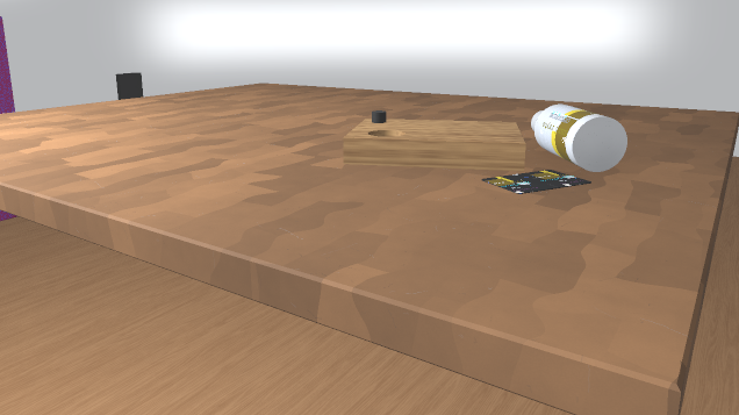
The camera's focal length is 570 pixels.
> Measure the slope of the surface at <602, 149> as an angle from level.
90 deg
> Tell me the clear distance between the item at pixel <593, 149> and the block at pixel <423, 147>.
1.7 cm
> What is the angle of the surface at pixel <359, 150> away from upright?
0 deg
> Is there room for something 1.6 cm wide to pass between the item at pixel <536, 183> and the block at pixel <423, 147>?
No
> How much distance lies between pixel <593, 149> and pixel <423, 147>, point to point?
16.4 cm
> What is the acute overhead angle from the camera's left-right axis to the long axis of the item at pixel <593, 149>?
84 deg
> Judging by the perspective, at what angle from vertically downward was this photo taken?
72 deg
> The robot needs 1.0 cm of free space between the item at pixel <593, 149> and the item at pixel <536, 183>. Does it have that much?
Yes
